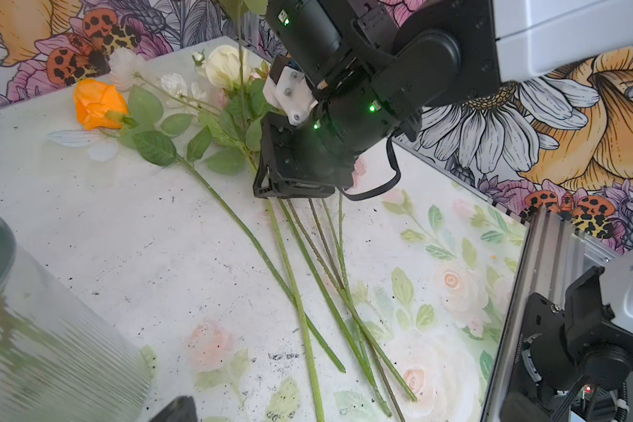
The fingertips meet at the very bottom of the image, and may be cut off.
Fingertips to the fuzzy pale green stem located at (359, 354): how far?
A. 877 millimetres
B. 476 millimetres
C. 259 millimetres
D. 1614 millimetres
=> C. 259 millimetres
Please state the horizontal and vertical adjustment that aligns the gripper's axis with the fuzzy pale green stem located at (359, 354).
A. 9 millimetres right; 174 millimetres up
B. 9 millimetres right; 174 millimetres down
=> B. 9 millimetres right; 174 millimetres down
